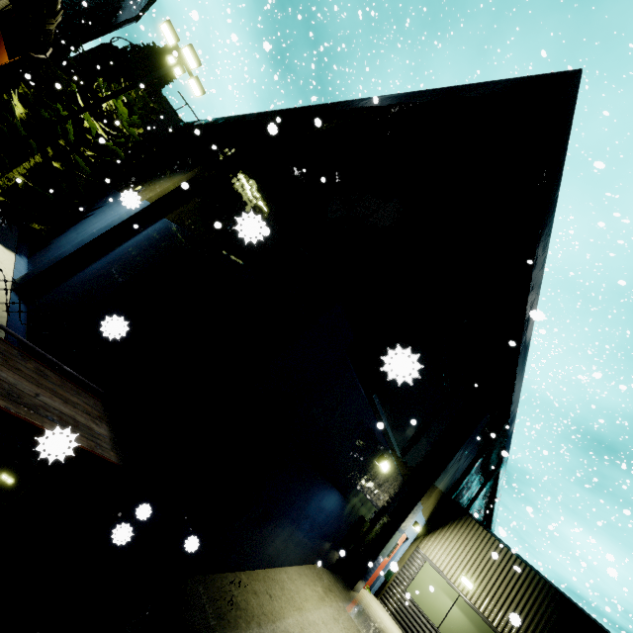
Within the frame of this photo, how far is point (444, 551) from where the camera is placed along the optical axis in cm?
1319

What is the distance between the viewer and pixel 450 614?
12.0 m

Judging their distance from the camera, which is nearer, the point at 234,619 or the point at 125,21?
the point at 234,619

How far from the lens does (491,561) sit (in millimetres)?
12516

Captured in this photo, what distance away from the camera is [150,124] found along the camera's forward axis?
2175cm

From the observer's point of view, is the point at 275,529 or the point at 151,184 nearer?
the point at 275,529

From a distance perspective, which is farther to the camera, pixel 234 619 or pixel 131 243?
pixel 131 243

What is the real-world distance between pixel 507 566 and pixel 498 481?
6.64 meters

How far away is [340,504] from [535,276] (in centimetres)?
771

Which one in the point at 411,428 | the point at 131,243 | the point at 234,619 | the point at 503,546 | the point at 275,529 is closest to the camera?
the point at 234,619

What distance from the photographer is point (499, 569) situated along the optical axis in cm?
1228

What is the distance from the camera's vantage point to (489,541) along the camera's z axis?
42.4ft

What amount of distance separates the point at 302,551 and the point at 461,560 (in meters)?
8.89

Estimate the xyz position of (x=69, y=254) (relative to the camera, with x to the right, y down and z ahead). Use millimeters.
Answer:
(-8132, -2037, 10430)

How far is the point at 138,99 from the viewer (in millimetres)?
13984

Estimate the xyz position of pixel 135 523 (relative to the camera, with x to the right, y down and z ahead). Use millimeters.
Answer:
(-2127, 2428, 3709)

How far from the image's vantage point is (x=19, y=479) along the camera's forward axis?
9.15 ft

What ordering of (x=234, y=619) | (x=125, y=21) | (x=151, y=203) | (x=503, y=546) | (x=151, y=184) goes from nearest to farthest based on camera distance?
(x=234, y=619), (x=151, y=203), (x=503, y=546), (x=151, y=184), (x=125, y=21)

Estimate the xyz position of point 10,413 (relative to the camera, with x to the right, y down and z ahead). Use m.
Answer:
(-2.08, 0.66, 2.15)

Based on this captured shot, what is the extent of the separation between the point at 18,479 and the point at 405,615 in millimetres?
15190

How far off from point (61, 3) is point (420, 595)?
23.0 metres

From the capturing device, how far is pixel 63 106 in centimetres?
1278

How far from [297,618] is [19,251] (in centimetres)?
1691
